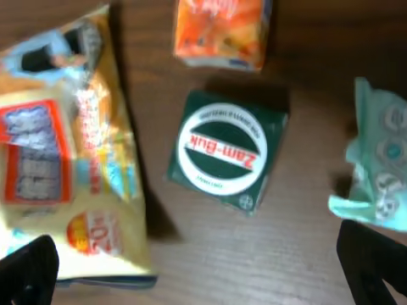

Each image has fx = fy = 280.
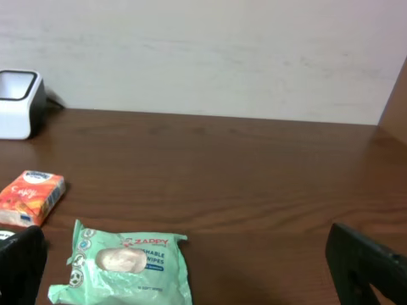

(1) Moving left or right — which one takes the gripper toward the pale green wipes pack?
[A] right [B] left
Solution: [B] left
